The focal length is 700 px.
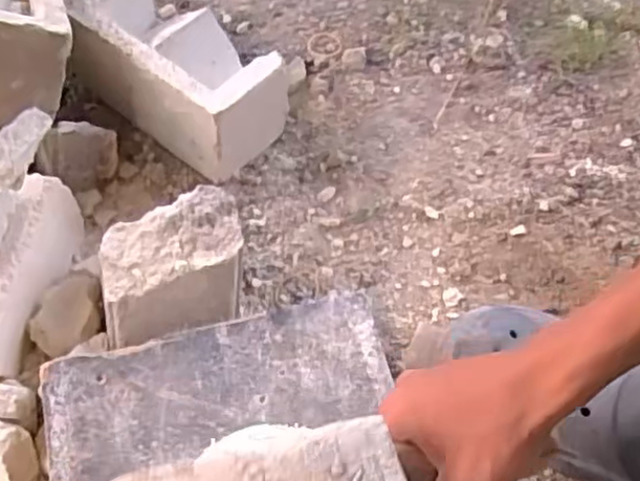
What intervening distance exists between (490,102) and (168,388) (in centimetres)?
46.1

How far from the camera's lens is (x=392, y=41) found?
0.776 metres

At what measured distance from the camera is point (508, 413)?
356 millimetres

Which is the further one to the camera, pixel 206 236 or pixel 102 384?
pixel 206 236

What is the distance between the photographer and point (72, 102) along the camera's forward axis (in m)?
0.738

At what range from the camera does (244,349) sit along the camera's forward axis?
0.509 meters

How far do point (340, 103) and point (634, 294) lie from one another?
16.97 inches

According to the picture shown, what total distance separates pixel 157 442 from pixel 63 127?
0.299 m

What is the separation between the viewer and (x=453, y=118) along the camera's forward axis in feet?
2.425

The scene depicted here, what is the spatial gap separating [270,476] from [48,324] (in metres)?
0.298

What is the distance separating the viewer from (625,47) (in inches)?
31.00

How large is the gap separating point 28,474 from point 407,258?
0.366 meters

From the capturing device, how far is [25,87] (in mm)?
596

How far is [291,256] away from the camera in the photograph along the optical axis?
25.14 inches

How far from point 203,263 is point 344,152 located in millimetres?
238

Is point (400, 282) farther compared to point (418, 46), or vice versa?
point (418, 46)

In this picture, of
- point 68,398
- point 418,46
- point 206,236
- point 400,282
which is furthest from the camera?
point 418,46

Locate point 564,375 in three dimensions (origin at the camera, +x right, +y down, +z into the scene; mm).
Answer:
(124, 69, 357)

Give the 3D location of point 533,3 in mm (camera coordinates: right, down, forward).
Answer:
(239, -264, 816)

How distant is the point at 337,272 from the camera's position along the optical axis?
0.637 meters

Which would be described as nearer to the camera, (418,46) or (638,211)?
(638,211)

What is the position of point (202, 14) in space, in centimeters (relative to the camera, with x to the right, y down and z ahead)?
(-11.1, -21.1, 66.8)

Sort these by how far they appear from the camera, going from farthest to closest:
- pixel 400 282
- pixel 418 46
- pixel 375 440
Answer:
pixel 418 46 → pixel 400 282 → pixel 375 440
